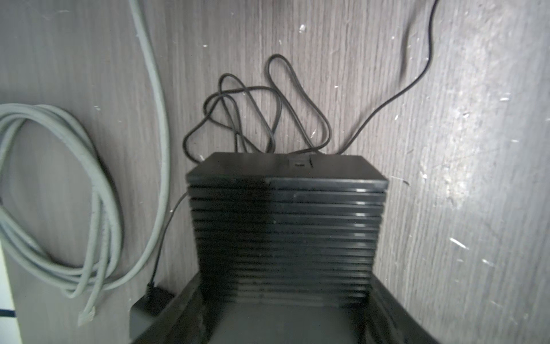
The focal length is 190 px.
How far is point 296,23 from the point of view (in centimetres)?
12.1

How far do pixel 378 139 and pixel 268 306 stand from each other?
0.336 ft

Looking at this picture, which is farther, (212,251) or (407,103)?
(407,103)

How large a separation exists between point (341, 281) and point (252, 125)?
0.104 meters

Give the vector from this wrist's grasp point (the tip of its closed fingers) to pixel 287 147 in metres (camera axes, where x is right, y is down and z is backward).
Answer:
(0.005, -0.062, -0.040)

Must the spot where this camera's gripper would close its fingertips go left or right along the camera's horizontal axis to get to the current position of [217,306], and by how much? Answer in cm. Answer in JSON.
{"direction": "left", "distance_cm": 2.6}

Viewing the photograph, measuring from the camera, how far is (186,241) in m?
0.172

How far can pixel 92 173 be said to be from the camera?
0.552 feet

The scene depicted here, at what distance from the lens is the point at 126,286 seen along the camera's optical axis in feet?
0.670

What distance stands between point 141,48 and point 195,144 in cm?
8.5

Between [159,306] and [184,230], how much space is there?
2.64 inches

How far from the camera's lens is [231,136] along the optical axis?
14.5cm

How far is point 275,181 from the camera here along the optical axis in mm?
62

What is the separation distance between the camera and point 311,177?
0.205 ft

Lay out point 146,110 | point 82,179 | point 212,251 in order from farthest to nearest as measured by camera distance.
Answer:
point 82,179
point 146,110
point 212,251

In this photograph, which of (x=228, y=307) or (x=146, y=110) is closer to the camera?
(x=228, y=307)

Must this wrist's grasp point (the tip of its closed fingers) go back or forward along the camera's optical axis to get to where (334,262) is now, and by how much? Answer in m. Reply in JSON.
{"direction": "back", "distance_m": 0.024}

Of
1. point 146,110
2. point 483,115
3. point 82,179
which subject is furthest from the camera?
point 82,179

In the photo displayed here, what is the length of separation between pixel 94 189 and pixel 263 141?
165 mm

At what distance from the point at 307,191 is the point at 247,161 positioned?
1.04 inches

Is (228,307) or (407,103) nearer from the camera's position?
(228,307)

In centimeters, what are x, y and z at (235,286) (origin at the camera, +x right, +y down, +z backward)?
(-1.8, 4.5, -7.5)

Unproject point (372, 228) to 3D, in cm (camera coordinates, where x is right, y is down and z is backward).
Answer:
(3.1, 2.0, -6.6)

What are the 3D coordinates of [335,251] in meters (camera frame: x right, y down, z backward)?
(0.019, 0.029, -0.069)

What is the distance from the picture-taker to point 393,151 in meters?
0.117

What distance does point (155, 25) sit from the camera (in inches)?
5.81

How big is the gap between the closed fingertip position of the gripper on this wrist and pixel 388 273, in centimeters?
8.2
